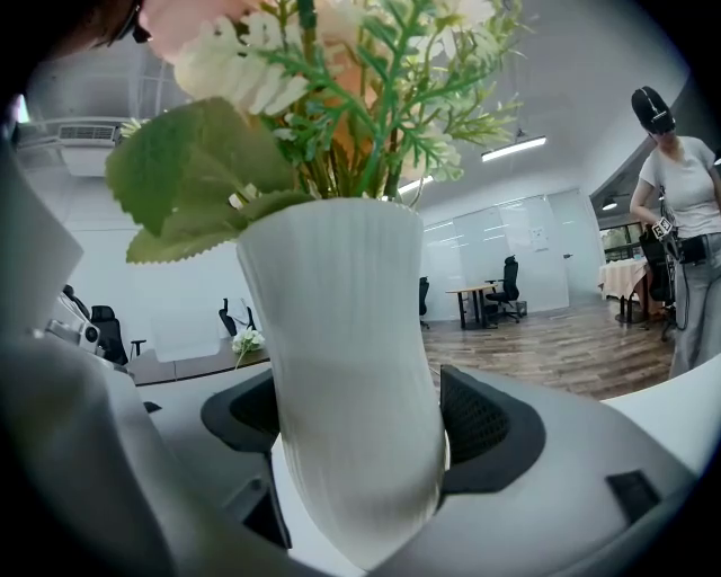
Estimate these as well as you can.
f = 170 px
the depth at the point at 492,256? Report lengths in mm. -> 3246 millimeters
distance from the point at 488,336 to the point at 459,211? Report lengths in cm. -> 297.5 centimeters
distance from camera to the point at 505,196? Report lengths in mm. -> 2939 millimeters
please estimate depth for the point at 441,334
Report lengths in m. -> 2.963 meters
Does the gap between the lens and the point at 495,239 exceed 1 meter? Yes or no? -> yes
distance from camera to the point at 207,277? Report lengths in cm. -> 225.6 centimeters
